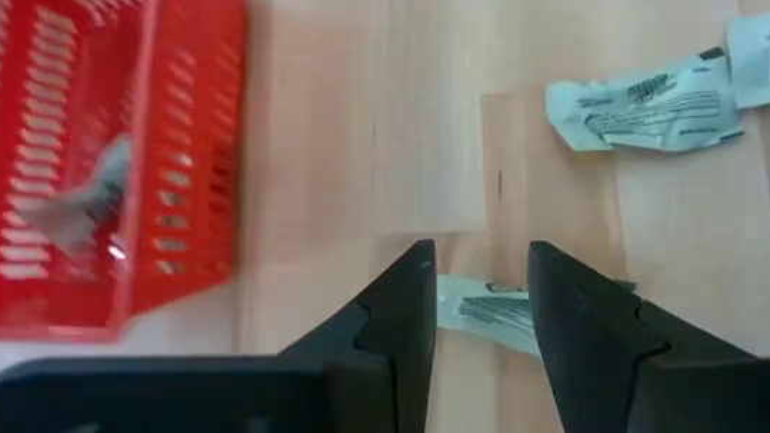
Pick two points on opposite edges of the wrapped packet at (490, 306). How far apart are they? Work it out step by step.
Real size: about 1.7 cm
Opposite edges: (483, 336), (496, 285)
Size in the image = sqrt((496 - 483)^2 + (336 - 285)^2) = 53 px
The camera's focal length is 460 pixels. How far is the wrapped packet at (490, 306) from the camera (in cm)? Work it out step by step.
Depth = focal length * real size / size in the image = 460 * 1.7 / 53 = 14.8 cm
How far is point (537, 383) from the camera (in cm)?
14.6
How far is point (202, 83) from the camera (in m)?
0.162
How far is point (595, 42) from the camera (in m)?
0.159
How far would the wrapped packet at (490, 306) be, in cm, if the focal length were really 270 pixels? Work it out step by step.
Depth = focal length * real size / size in the image = 270 * 1.7 / 53 = 8.7 cm
